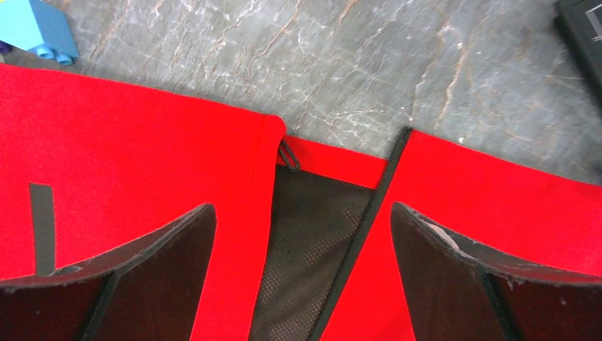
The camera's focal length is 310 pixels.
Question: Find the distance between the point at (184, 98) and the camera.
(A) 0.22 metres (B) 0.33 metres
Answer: A

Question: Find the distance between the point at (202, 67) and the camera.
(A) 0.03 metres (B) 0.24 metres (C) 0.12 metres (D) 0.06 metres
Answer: B

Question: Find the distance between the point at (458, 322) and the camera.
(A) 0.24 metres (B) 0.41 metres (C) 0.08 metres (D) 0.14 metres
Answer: C

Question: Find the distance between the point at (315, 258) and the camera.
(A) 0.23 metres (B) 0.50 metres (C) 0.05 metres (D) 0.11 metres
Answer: A

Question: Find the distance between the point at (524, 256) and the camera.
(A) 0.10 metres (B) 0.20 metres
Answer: B

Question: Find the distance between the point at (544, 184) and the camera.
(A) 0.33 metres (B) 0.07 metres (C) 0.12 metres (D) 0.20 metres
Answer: D

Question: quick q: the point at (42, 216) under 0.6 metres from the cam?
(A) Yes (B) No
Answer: A

